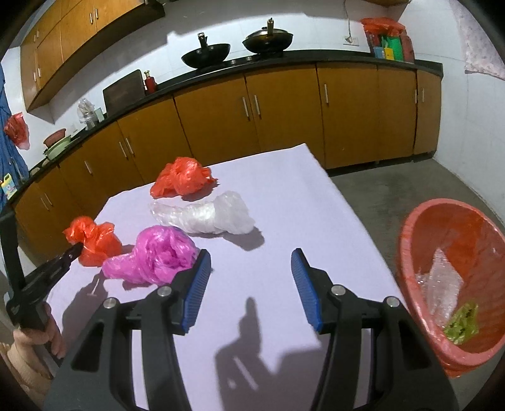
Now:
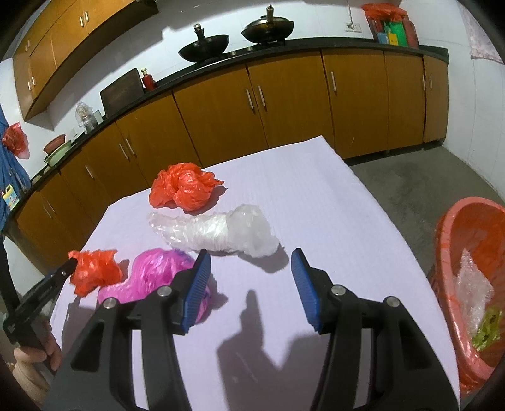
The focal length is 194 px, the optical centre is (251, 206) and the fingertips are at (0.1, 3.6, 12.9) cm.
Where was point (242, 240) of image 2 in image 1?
[224, 219]
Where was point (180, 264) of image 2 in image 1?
[177, 236]
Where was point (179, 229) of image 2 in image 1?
[176, 216]
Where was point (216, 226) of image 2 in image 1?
[206, 211]
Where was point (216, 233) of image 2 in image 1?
[206, 217]
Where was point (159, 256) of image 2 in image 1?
[160, 230]
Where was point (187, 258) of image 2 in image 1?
[183, 233]
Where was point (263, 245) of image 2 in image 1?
[241, 223]
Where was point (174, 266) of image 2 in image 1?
[172, 236]
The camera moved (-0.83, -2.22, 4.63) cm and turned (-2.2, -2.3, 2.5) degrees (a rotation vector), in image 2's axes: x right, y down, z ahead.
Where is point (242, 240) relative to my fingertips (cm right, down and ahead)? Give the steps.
Same point in image 1: (224, 219)
Lens distortion: small
Corrected for the turn = (224, 219) rotated by (2.2, 2.3, -2.5) degrees = (232, 212)
Parallax in y = 212 − 240 = -28 px
Pixels from centre = 212 − 206 = 6 px
Depth = (focal length × move down − pixels from centre × move ahead) ÷ parallax = (194 × (-2.22) − 6 × 4.63) ÷ (-28) = (-430.68 − 27.78) ÷ (-28) = -458.46 ÷ (-28) = 16.4 cm
Right of the camera = (x − centre x) × depth ÷ focal length = (242 − 251) × 16.4 ÷ 194 = -0.8 cm
Down from the camera = (y − centre y) × depth ÷ focal length = (240 − 206) × 16.4 ÷ 194 = 2.9 cm
From the fingertips = (right, down, depth) − fingertips = (-0.8, 2.9, 16.4) − (0.1, 3.6, 12.9) = (-0.9, -0.7, 3.5) cm
Would closing now pinch that exact spot? no
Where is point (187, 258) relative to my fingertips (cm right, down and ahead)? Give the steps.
Same point in image 1: (183, 233)
Lens distortion: too large to triangulate
Estimated depth ≈ 16.4 cm
Right of the camera ≈ -5.7 cm
Down from the camera ≈ 4.7 cm
From the fingertips = (right, down, depth) − fingertips = (-5.7, 4.7, 16.4) − (0.1, 3.6, 12.9) = (-5.8, 1.1, 3.5) cm
Would closing now pinch that exact spot? no
